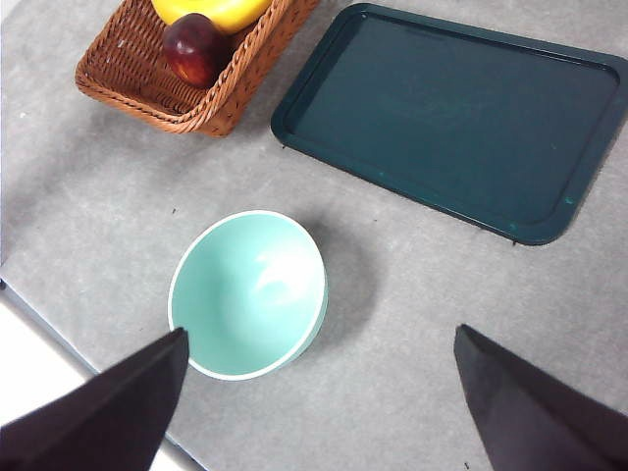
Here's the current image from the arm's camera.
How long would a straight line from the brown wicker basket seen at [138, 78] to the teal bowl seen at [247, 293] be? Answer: 0.290 metres
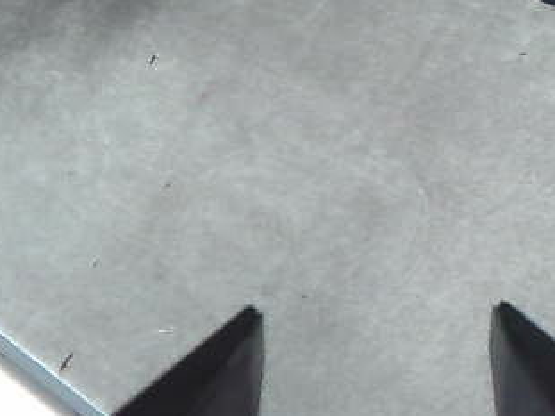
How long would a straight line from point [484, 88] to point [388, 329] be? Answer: 0.114 metres
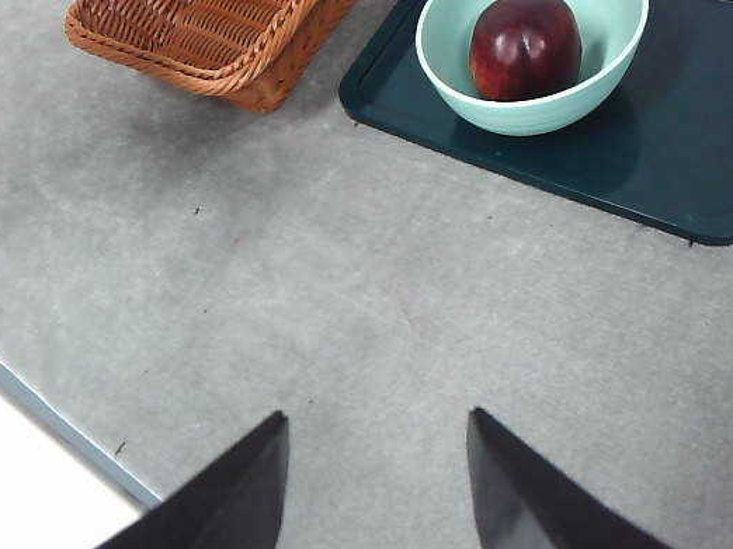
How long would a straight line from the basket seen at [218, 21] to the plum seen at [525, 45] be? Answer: 0.269 metres
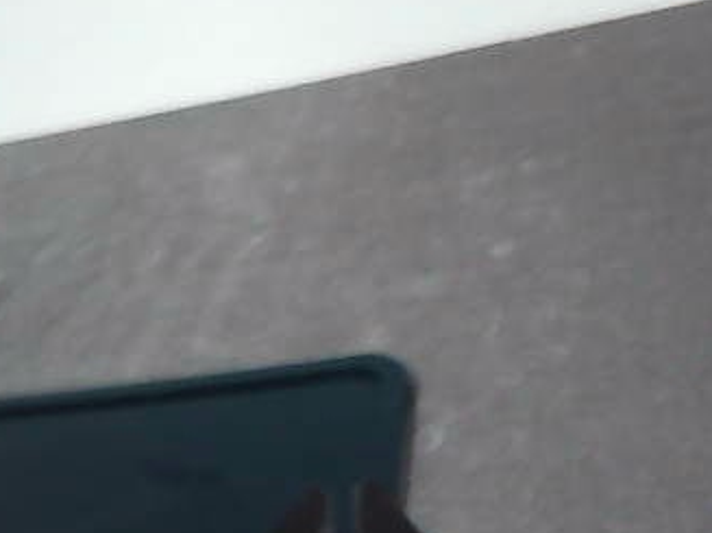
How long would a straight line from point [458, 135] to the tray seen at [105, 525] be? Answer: 0.333 metres
